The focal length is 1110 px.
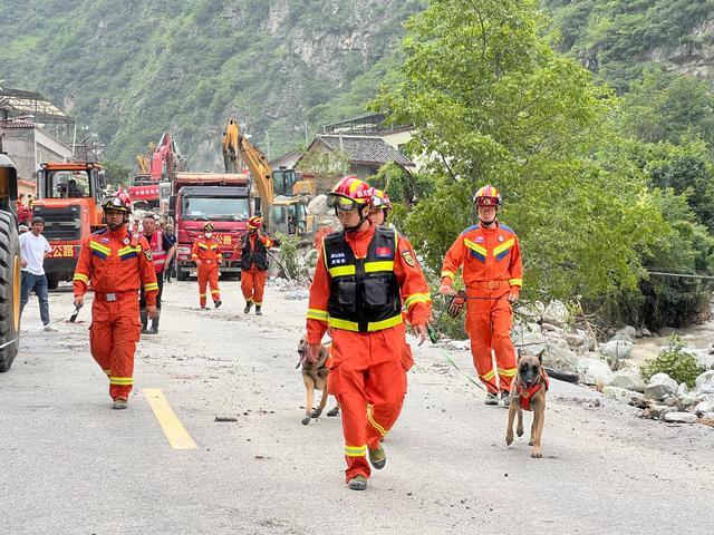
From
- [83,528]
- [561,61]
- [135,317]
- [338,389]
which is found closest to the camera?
[83,528]

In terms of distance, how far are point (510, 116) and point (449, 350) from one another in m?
8.67

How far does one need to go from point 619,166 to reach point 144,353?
813 inches

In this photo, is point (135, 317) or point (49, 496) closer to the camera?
point (49, 496)

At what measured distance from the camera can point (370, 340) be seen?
7.14 meters

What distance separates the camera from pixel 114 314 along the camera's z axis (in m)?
10.3

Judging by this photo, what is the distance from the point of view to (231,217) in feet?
117

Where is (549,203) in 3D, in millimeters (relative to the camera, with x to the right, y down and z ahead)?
(4105, -1368, 23594)

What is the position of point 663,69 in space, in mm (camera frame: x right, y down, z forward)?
(20853, -13484, 75312)

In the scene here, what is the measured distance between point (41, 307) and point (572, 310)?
12821 mm

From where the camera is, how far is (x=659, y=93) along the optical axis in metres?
62.6

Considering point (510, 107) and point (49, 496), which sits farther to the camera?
point (510, 107)

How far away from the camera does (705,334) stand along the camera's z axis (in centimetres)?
3378

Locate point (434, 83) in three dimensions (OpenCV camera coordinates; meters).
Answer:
(1.66, -3.96, 23.70)

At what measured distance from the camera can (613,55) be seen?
7906cm

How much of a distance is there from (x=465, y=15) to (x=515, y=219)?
462 cm

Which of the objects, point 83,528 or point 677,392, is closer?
point 83,528

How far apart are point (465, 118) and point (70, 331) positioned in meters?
9.69

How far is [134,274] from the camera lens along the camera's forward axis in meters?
10.5

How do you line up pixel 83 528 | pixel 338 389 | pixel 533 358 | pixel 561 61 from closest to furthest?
pixel 83 528 → pixel 338 389 → pixel 533 358 → pixel 561 61

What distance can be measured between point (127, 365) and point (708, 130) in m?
52.2

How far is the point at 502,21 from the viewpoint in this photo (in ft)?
77.5

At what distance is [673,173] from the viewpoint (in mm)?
40438
